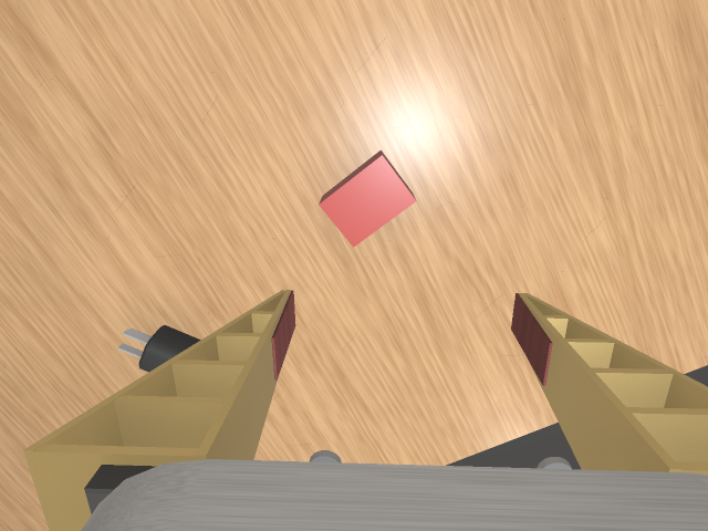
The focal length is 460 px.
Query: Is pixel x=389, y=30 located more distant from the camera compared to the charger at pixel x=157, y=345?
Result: no
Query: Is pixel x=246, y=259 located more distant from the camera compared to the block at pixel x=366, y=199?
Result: yes
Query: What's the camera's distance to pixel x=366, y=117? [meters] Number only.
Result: 0.284
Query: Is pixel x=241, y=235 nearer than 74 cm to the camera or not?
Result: yes
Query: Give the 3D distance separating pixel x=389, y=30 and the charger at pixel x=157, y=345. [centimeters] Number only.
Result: 24.8
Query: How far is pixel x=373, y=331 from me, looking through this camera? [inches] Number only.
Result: 13.2
